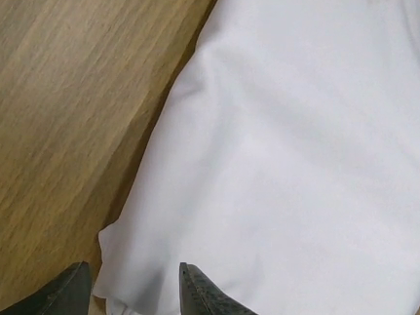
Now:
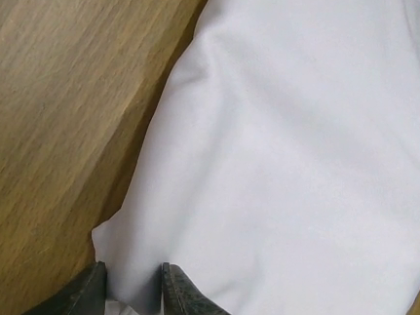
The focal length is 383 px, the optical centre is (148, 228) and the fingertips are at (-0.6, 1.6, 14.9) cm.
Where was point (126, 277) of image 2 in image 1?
[127, 276]
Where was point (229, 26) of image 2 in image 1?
[228, 42]
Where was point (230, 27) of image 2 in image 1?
[229, 42]
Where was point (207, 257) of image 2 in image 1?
[207, 259]
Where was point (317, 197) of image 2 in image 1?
[317, 202]
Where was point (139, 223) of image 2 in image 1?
[140, 226]
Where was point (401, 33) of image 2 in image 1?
[401, 44]
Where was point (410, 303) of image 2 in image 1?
[416, 307]
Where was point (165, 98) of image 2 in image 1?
[166, 109]
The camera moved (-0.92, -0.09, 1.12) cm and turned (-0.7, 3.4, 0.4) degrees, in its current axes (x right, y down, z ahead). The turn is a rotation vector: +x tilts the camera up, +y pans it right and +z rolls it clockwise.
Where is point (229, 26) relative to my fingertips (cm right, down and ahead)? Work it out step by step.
Match in image 1: (228, 42)
Lens distortion: small
Without the rotation = (228, 42) rotated by (0.7, -3.4, -0.4) degrees = (204, 38)
Shift in x = 204 − 229 = -25 px
Pixels from centre = 204 − 148 = 56 px
Depth = (focal length × move right − pixels from centre × move ahead) ÷ shift = (383 × (-0.92) − 56 × 1.12) ÷ (-25) = (-352.36 − 62.72) ÷ (-25) = -415.08 ÷ (-25) = 16.6 cm
Right of the camera = (x − centre x) × depth ÷ focal length = (229 − 148) × 16.6 ÷ 383 = 3.5 cm
Down from the camera = (y − centre y) × depth ÷ focal length = (26 − 228) × 16.6 ÷ 383 = -8.8 cm
From the fingertips = (right, down, depth) − fingertips = (3.5, -8.8, 16.6) − (-0.6, 1.6, 14.9) = (4.1, -10.4, 1.7) cm
Would the fingertips close on that exact spot? no
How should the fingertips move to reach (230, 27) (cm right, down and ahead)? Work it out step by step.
Match in image 1: (229, 42)
Lens distortion: small
Without the rotation = (229, 42) rotated by (0.7, -3.4, -0.4) degrees = (205, 38)
Shift in x = 205 − 230 = -25 px
Pixels from centre = 205 − 148 = 57 px
Depth = (focal length × move right − pixels from centre × move ahead) ÷ shift = (383 × (-0.92) − 57 × 1.12) ÷ (-25) = (-352.36 − 63.84) ÷ (-25) = -416.2 ÷ (-25) = 16.6 cm
Right of the camera = (x − centre x) × depth ÷ focal length = (230 − 148) × 16.6 ÷ 383 = 3.6 cm
Down from the camera = (y − centre y) × depth ÷ focal length = (27 − 228) × 16.6 ÷ 383 = -8.7 cm
From the fingertips = (right, down, depth) − fingertips = (3.6, -8.7, 16.6) − (-0.6, 1.6, 14.9) = (4.2, -10.3, 1.7) cm
Would the fingertips close on that exact spot? no
